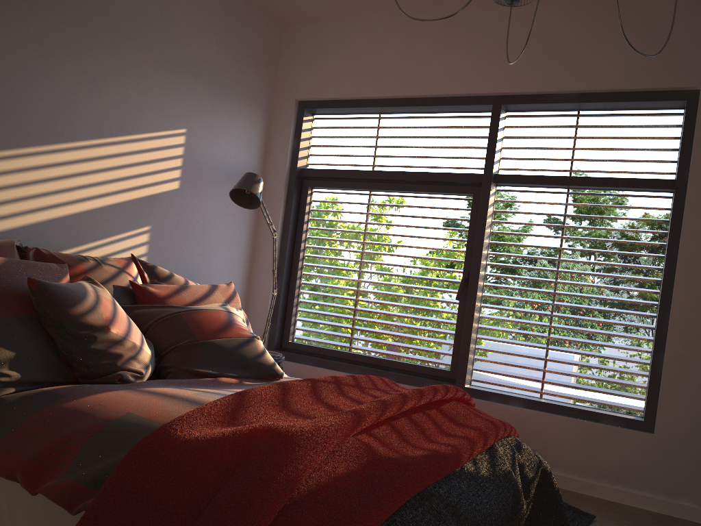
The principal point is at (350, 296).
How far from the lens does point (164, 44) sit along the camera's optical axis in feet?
11.7

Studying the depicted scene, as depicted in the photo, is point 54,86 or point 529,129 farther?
point 529,129

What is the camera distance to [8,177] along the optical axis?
282cm

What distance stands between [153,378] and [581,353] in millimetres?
2503

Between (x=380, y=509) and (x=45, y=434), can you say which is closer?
(x=380, y=509)

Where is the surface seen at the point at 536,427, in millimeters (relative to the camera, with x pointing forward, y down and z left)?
(3635, 787, -1115)

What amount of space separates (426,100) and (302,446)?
3.14 m

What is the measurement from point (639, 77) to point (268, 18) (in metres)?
2.56

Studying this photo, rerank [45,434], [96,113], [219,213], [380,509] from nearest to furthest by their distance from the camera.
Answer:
[380,509] < [45,434] < [96,113] < [219,213]

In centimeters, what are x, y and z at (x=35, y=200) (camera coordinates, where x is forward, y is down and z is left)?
(296, -47, 154)

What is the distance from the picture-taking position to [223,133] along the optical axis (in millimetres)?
4127

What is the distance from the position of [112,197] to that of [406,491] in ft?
8.32

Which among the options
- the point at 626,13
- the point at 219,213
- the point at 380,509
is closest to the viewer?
the point at 380,509

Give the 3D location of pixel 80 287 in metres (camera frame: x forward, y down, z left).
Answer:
(2.46, -0.03, 1.10)

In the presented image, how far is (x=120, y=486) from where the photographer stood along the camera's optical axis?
4.99 feet

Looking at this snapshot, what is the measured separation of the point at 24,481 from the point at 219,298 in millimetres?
1701

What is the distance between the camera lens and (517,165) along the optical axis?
3.93 meters

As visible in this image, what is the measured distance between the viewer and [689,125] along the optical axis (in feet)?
11.1

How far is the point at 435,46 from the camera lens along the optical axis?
4.04m

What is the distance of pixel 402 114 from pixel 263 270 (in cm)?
153

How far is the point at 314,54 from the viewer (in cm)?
445

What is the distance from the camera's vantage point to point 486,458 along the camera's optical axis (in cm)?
232

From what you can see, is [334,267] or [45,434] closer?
[45,434]
